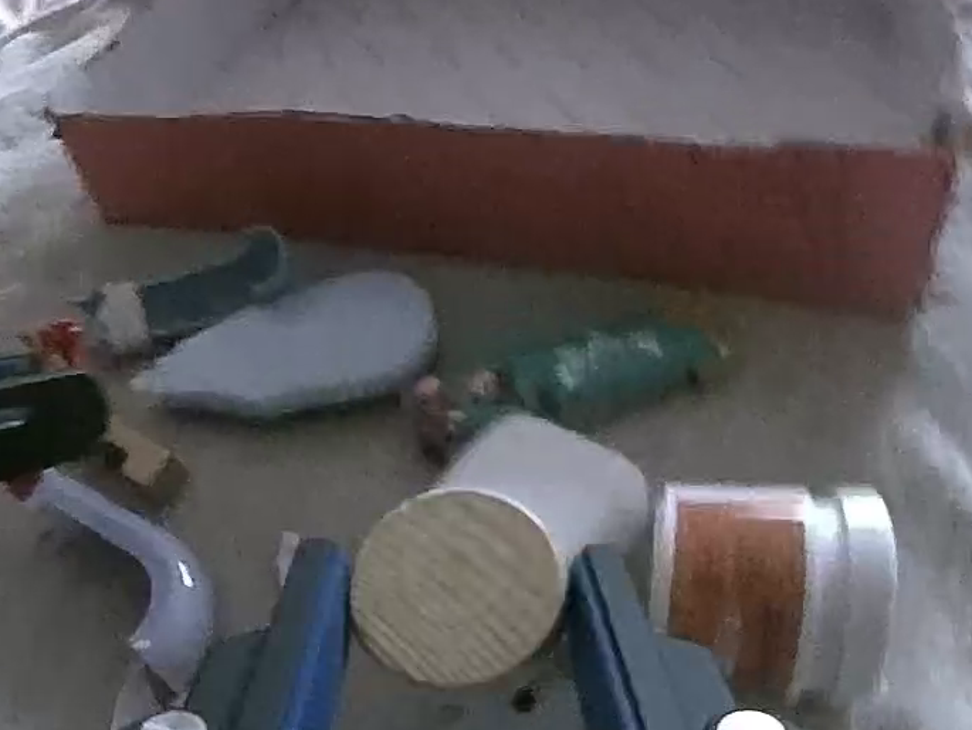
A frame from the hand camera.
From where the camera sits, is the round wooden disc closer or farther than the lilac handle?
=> closer
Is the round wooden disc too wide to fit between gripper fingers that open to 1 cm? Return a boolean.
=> true
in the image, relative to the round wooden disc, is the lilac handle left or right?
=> left
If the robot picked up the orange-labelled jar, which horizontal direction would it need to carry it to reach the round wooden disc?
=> left
